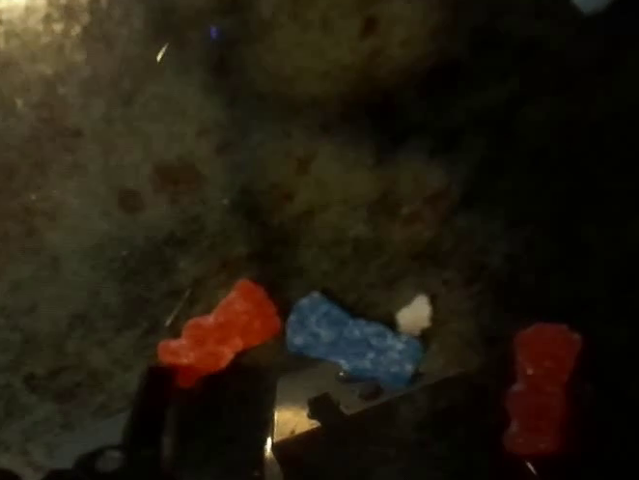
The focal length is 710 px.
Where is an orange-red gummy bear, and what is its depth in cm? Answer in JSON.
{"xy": [226, 327], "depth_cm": 15.4}
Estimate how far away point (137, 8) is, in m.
0.137
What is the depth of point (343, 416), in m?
0.166
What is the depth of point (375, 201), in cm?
14.7
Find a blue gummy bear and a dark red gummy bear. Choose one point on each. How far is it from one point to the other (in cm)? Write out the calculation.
Blue gummy bear: pixel (350, 338), depth ≈ 15.6 cm
Dark red gummy bear: pixel (543, 388), depth ≈ 15.3 cm
Difference in the image plane ≈ 4.3 cm
Depth difference = 15.6 - 15.3 = 0.3 cm
Distance = √(difference in the image plane² + depth difference²) = √(4.3² + 0.3²) = 4.3 cm
